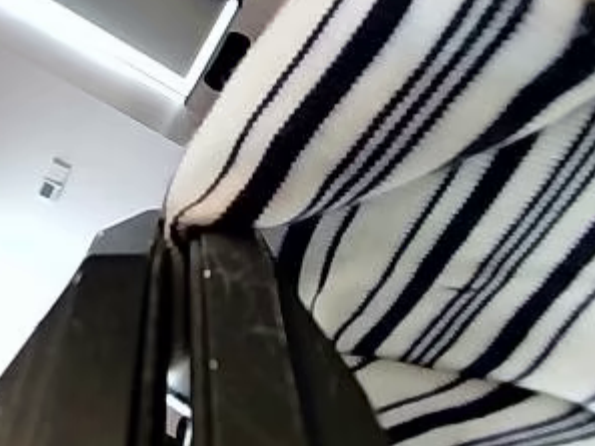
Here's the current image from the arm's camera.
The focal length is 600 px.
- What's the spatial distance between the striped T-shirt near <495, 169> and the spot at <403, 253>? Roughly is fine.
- 2 centimeters.
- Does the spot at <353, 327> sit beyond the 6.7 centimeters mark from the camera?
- Yes.
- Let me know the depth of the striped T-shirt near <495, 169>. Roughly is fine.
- 9 centimeters.
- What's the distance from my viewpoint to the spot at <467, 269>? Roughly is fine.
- 11 centimeters.
